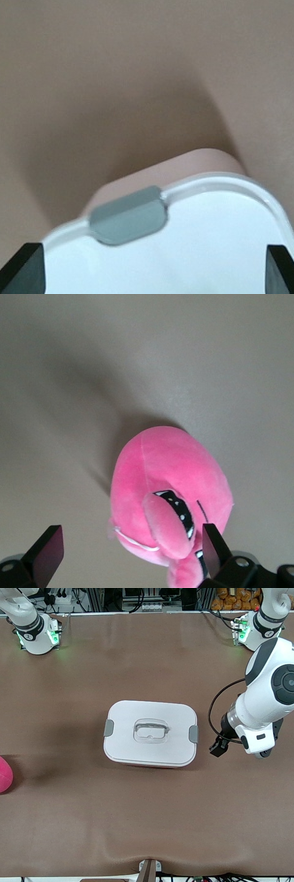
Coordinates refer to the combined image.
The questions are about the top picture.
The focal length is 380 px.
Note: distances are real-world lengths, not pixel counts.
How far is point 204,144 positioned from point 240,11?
6.23 inches

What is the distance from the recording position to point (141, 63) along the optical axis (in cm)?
42.3

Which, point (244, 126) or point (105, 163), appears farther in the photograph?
point (105, 163)

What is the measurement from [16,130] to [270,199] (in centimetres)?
31.3

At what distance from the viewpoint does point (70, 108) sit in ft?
1.479

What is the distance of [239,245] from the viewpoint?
1.027 ft

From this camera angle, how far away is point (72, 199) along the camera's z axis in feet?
1.620

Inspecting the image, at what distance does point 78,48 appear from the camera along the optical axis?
42.4cm

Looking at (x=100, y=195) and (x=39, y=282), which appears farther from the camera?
(x=100, y=195)

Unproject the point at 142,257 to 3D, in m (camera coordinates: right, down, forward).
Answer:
(-0.003, 0.093, 0.325)

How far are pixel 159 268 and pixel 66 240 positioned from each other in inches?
3.22

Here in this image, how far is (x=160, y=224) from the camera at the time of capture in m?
0.309

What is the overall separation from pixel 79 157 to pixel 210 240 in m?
0.218

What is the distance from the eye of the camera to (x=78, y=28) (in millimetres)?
417

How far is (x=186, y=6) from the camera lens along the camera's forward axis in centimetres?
39.6

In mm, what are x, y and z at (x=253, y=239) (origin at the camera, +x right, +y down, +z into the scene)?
(88, 76, 310)

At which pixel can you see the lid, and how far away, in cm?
(195, 245), 31.6 cm

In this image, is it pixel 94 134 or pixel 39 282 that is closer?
pixel 39 282
